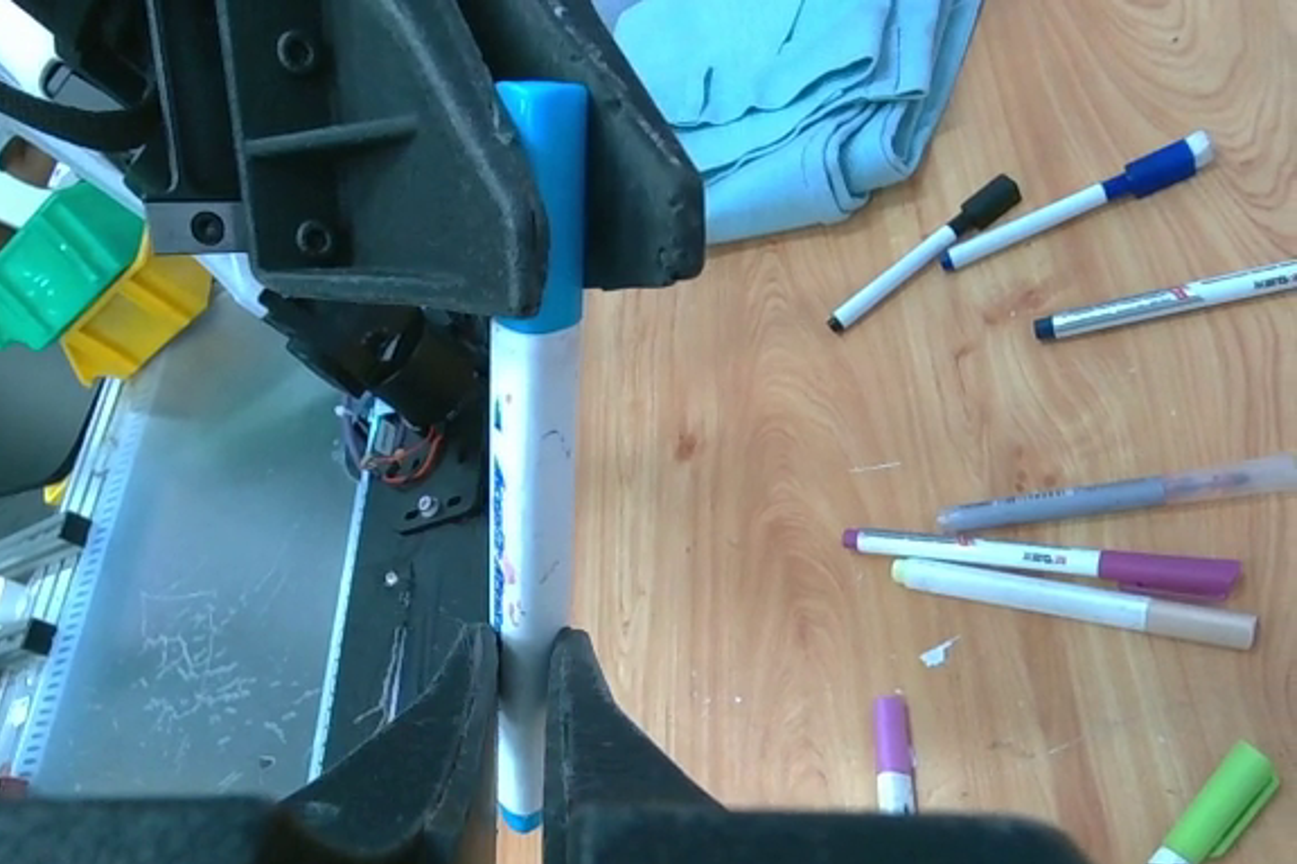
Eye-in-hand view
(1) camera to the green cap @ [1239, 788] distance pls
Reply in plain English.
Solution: Seen from the camera, the green cap @ [1239, 788] lies at a depth of 10.7 inches.
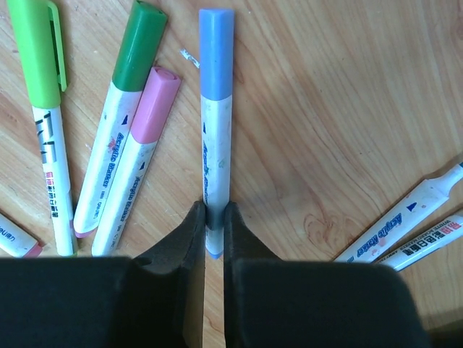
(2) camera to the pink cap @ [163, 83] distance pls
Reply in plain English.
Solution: Seen from the camera, the pink cap @ [163, 83] lies at a depth of 4.3 inches.
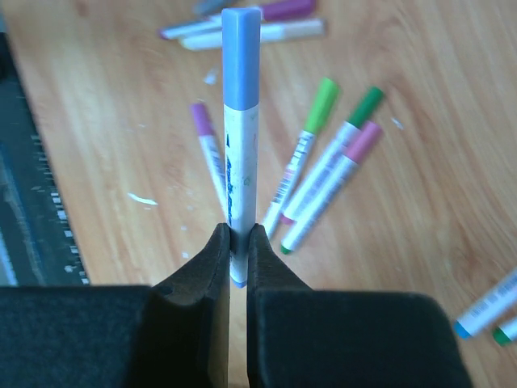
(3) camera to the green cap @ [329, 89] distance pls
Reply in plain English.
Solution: Seen from the camera, the green cap @ [329, 89] lies at a depth of 9.2 inches.
